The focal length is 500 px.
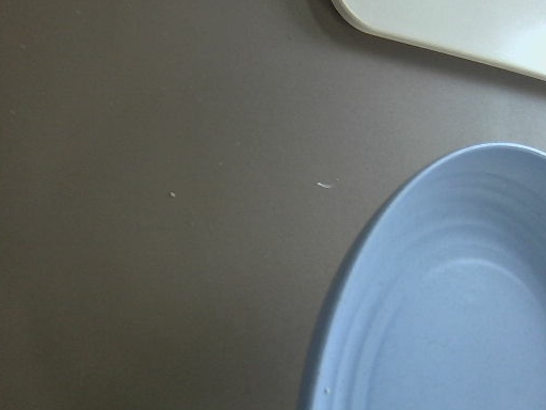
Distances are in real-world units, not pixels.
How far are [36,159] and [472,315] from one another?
20.0cm

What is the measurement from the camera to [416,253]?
0.646 feet

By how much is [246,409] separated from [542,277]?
15.6 centimetres

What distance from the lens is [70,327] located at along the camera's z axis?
218mm

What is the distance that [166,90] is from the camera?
9.74 inches

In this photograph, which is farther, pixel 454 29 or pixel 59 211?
pixel 454 29

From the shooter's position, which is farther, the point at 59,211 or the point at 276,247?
the point at 276,247

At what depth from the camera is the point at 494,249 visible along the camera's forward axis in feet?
0.720

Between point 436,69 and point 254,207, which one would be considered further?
point 436,69

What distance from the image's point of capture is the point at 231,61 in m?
0.265

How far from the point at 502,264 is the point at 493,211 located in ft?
0.086

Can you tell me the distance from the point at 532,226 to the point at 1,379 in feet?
0.779

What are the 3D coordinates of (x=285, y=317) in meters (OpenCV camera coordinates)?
(0.007, 0.061, 0.270)

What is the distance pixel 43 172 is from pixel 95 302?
0.063 m

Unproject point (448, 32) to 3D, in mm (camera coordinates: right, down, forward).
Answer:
(122, -120, 346)

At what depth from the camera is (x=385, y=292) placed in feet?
0.622

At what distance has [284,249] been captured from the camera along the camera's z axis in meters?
0.273

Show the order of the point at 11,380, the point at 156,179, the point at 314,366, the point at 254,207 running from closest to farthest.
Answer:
1. the point at 314,366
2. the point at 11,380
3. the point at 156,179
4. the point at 254,207

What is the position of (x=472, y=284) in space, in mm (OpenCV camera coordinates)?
(85, 34, 214)

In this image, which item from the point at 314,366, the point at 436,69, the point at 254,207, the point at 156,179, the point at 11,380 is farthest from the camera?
the point at 436,69

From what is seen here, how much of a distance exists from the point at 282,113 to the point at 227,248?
0.082m

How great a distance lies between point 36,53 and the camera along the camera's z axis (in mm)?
220

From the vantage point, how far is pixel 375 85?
312mm
